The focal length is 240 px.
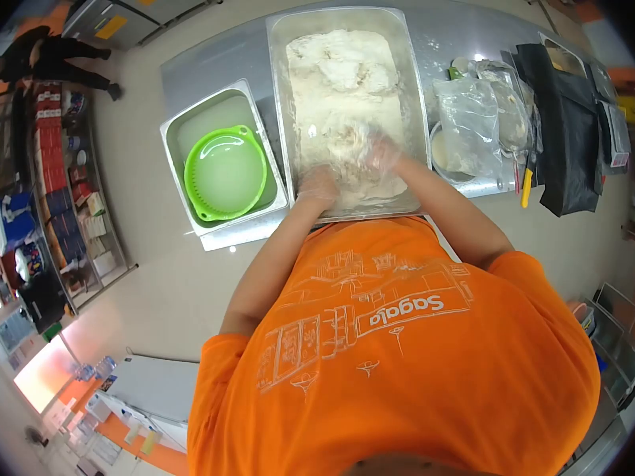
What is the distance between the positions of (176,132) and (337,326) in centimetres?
59.9

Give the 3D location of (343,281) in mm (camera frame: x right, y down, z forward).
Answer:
(34, 56, 310)

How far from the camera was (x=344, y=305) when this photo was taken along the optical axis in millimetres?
271

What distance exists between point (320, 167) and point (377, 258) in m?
0.285

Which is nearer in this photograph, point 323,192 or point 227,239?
point 323,192

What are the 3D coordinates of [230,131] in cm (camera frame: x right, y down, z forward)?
(-21.0, -26.1, 52.6)

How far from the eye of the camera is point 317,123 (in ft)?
1.979

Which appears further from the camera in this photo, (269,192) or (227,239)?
(227,239)

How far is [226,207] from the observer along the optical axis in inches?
24.55

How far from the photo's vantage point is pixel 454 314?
189 millimetres

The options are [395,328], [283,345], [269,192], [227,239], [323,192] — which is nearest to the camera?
[395,328]

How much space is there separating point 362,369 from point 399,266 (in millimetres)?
149

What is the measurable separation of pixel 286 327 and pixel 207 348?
172 mm

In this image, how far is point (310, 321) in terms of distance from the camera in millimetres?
263

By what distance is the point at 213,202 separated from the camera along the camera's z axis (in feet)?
1.987

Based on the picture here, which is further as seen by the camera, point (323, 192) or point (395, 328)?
point (323, 192)

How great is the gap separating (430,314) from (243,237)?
626 mm

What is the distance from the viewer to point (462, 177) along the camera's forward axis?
60.3 centimetres

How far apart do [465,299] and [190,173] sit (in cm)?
64.1

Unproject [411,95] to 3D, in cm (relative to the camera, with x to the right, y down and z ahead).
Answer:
(22.5, -33.6, 47.2)

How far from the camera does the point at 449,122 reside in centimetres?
49.9

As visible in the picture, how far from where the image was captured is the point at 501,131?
49.7 centimetres

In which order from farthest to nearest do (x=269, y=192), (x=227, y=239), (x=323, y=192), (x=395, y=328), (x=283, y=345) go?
(x=227, y=239)
(x=269, y=192)
(x=323, y=192)
(x=283, y=345)
(x=395, y=328)
